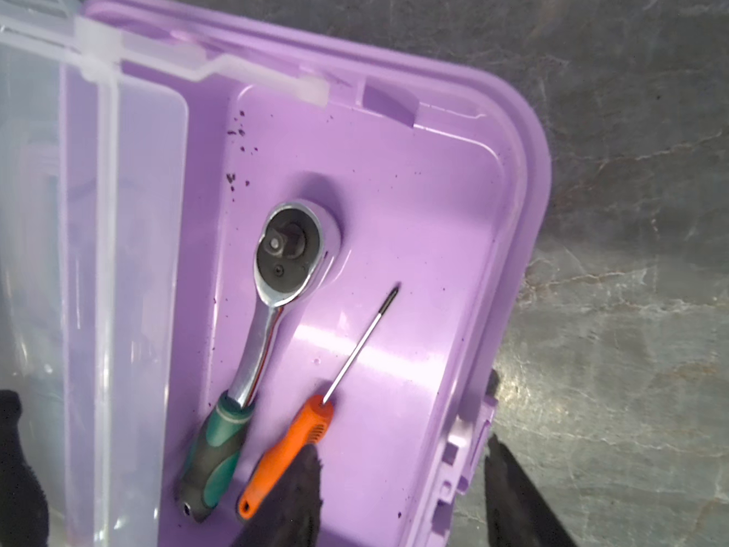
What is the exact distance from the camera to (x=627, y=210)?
5.33 inches

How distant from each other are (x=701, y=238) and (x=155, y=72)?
212 mm

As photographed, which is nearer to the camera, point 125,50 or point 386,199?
point 125,50

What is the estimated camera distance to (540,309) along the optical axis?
0.510 ft

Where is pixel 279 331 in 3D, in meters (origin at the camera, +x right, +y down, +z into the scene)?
(-0.042, 0.027, 0.190)

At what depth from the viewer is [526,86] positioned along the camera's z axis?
0.138 meters

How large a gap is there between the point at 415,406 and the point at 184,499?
0.451 ft

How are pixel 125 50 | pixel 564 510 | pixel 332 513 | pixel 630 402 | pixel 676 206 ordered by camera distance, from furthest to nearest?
pixel 332 513
pixel 564 510
pixel 630 402
pixel 676 206
pixel 125 50

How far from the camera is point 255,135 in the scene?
0.173m

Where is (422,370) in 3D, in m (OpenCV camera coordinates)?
(0.028, 0.042, 0.173)

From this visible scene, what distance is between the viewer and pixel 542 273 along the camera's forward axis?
152mm

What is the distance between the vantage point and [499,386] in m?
0.170

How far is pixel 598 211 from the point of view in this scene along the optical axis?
0.139 meters

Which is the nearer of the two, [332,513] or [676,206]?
[676,206]

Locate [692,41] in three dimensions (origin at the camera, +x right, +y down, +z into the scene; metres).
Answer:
(0.116, -0.076, 0.117)

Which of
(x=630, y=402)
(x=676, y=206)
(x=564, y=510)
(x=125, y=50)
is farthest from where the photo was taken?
(x=564, y=510)

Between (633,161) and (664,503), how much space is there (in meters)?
0.141

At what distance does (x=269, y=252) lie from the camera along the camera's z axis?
0.153m

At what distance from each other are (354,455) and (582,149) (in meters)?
0.171

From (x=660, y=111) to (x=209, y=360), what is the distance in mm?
233

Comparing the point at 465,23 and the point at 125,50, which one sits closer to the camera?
the point at 125,50

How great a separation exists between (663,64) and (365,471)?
211mm

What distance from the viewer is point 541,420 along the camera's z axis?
0.546 feet
